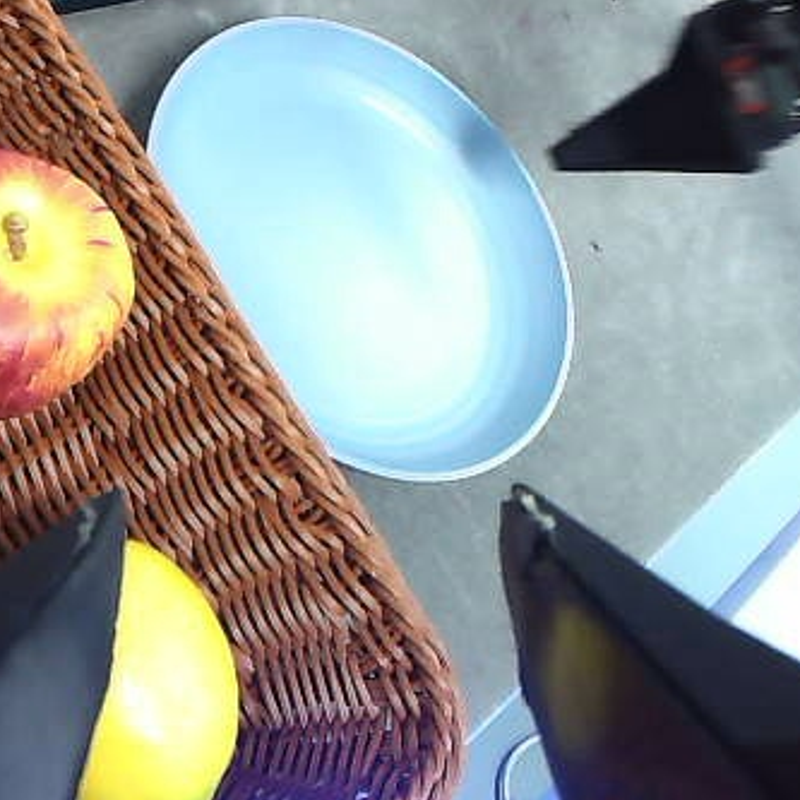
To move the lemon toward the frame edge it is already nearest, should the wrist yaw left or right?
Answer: right
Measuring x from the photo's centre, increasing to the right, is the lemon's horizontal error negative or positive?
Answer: negative
